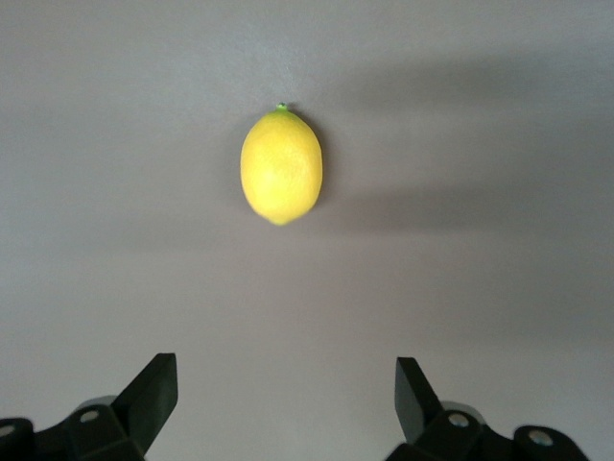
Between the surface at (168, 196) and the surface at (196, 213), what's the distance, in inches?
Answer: 1.2 inches or so.
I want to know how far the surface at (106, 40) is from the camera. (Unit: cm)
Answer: About 31.6 centimeters.
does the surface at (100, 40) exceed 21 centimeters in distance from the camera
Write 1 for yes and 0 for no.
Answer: 1
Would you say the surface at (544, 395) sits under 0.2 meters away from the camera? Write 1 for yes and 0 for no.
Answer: 0
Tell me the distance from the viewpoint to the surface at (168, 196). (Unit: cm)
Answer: Maybe 36.0 centimeters.
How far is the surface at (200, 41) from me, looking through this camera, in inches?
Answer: Around 12.2 inches.
